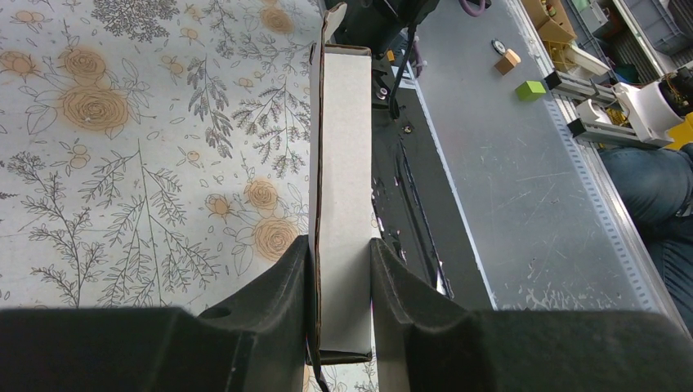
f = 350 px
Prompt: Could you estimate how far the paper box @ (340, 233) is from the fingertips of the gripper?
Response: Approx. 12 mm

